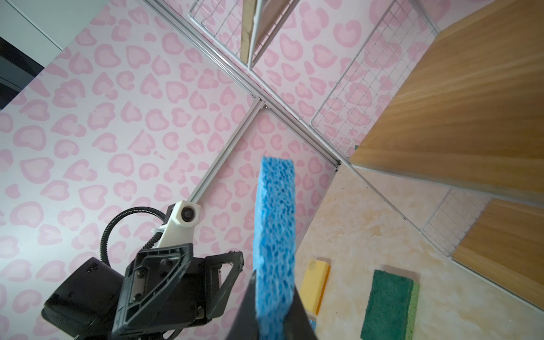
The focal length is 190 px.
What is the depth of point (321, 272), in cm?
49.2
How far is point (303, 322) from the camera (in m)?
0.06
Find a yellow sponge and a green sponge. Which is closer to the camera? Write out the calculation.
Yellow sponge: at (316, 275), depth ≈ 50.1 cm
Green sponge: at (390, 316), depth ≈ 31.4 cm
Depths: 31.4 < 50.1
Answer: green sponge
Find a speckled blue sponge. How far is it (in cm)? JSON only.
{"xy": [274, 246], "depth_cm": 6.9}
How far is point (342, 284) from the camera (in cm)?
44.7
